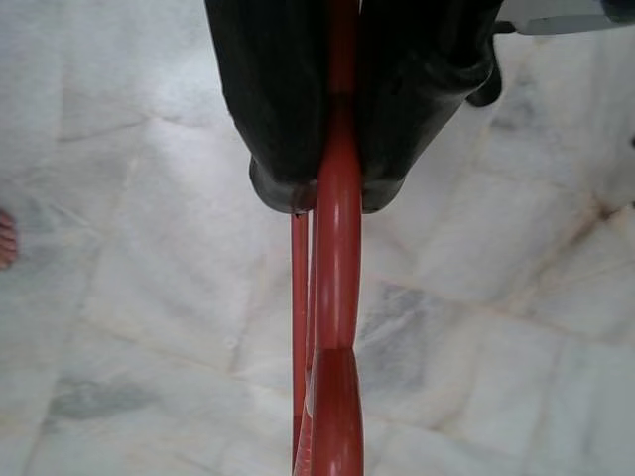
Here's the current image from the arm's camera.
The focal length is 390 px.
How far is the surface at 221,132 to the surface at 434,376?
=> about 54.9 cm
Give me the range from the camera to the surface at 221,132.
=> about 62.7 cm
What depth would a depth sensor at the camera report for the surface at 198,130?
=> about 62.5 cm
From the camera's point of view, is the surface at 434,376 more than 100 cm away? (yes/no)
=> no
